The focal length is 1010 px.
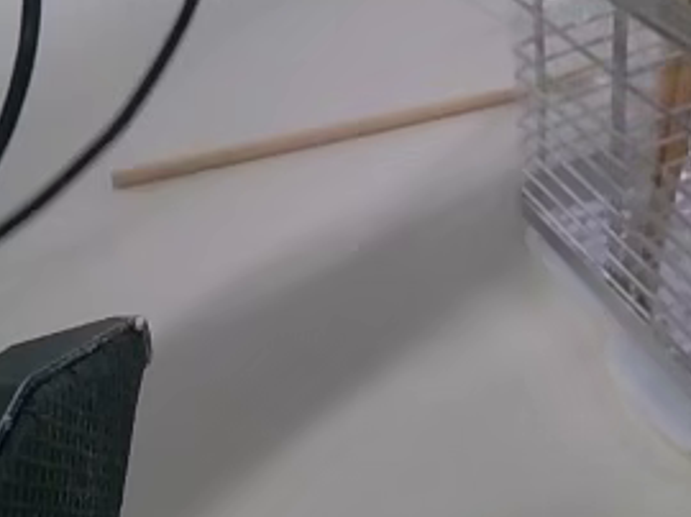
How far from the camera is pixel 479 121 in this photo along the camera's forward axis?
1.545 ft

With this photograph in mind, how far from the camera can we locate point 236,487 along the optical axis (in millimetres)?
326

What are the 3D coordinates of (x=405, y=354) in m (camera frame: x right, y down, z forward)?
(0.022, 0.035, 0.363)

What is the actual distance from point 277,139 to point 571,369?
193 millimetres

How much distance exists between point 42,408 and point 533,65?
30.0cm

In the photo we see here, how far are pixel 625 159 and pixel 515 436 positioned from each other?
9.8 cm

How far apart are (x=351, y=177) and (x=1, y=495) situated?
0.39 metres

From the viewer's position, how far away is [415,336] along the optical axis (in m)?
0.37

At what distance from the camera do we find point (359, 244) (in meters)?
0.41

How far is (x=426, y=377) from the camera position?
13.93 inches

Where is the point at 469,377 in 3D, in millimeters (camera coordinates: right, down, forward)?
(43, 42, 351)

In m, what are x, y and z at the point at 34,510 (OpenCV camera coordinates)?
(-0.023, 0.018, 0.073)

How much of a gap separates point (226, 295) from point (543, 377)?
0.13 metres

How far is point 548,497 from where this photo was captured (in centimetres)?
31.0

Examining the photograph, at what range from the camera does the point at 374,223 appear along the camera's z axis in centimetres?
42.2

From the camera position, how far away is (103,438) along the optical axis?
3.52 inches

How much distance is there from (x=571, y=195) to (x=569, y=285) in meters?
0.04

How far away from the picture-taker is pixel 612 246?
378 mm
